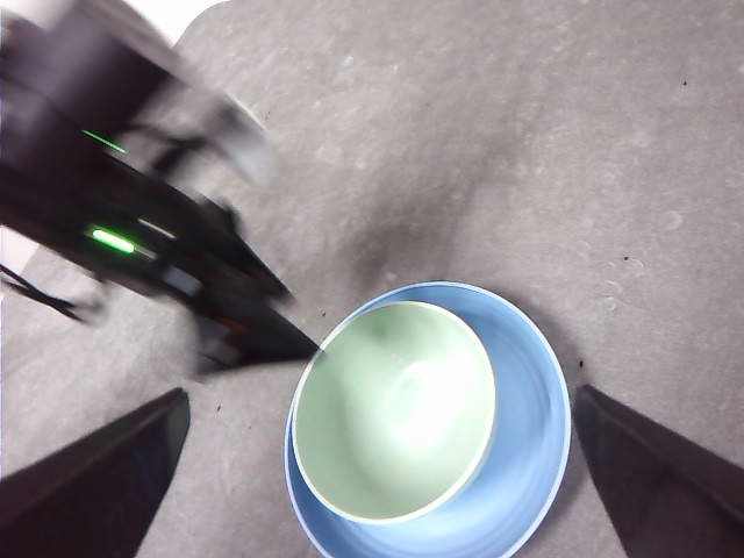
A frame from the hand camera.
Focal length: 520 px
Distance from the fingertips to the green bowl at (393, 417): 10.3 inches.
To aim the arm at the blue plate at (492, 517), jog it 2.6 inches to the right and 6.8 inches down.
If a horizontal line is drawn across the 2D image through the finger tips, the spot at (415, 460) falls below it.
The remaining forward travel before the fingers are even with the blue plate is 5.3 inches.
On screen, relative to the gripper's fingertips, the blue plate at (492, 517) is lower.
